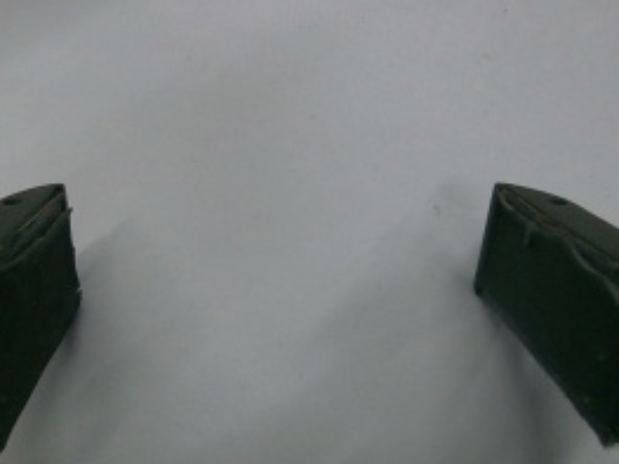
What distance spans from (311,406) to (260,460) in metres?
0.013

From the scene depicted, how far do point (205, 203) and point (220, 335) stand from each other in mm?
29

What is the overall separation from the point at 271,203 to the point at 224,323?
28mm

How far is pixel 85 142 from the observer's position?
4.43 inches

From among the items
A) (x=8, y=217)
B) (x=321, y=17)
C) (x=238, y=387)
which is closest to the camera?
(x=8, y=217)

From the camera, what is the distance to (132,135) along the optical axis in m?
0.114

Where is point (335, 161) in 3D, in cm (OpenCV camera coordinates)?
(0.5, -1.6, 11.7)

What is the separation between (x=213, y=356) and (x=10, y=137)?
0.070 metres

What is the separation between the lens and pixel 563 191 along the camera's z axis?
0.120 m

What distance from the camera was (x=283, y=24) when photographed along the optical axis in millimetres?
133

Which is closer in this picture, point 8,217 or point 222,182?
point 8,217

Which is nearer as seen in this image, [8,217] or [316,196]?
[8,217]

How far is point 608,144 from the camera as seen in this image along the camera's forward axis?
0.416 ft

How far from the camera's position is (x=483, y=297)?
0.106 metres

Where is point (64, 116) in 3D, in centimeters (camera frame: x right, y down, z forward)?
(-5.8, -2.7, 11.5)

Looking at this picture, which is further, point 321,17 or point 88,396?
point 321,17

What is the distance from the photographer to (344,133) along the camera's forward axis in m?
0.121

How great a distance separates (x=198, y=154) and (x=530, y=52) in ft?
0.291

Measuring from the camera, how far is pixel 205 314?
3.91 inches

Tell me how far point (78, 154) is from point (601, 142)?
0.121 metres

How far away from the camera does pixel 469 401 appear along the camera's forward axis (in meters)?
0.098

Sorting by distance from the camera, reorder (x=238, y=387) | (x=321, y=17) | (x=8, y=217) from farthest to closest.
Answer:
1. (x=321, y=17)
2. (x=238, y=387)
3. (x=8, y=217)

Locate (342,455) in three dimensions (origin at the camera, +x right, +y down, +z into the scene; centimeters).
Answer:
(0.5, 3.9, 9.2)
